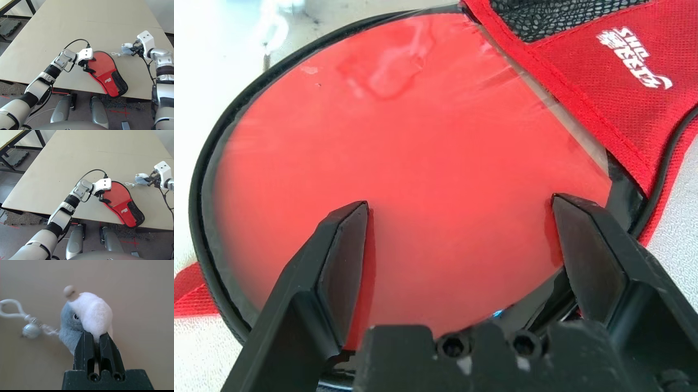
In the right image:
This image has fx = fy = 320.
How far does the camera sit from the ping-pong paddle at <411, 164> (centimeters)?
It's roughly 13.6cm from the lens.

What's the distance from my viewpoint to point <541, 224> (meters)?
About 0.123m.

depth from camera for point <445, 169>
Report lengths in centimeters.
Depth: 13.4cm.

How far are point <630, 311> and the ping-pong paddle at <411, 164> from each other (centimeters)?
Just about 9.3cm.

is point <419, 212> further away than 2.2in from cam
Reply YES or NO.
YES.

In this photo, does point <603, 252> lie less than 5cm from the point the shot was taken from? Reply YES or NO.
NO.

